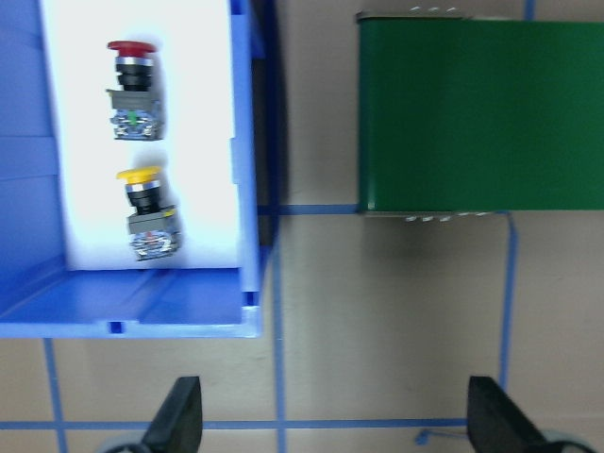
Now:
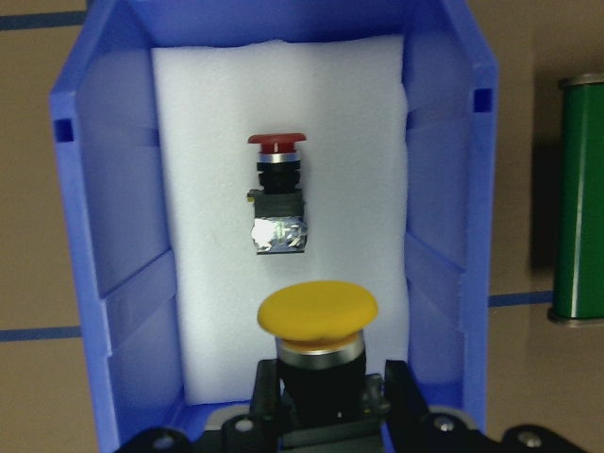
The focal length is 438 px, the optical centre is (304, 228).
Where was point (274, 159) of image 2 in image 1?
[127, 61]
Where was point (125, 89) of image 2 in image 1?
out of view
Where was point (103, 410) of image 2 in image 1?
out of view
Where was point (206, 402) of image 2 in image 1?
[83, 269]
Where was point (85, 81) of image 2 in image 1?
out of view
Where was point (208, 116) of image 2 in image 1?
[84, 27]
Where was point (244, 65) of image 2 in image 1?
out of view
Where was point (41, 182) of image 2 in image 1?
out of view
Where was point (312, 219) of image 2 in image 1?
[170, 119]
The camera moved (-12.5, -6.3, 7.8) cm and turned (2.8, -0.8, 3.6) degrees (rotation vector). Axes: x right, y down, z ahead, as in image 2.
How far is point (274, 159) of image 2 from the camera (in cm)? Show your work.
Same point in image 1: (127, 61)
Lens distortion: small
Corrected for the turn = (127, 61) rotated by (-2.8, 0.8, -3.6) degrees = (128, 97)
Disparity in x = 128 − 274 = -146 px
Pixels from centre = 128 − 304 = -176 px
Depth = (focal length × move right − pixels from centre × move ahead) / disparity = (438 × (-12.5) − (-176) × 7.8) / (-146) = (-5475 − (-1372.8)) / (-146) = -4102.2 / (-146) = 28.1 cm
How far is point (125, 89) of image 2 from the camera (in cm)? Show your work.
Same point in image 1: out of view, so can't triangulate
Estimated depth ≈ 25.6 cm
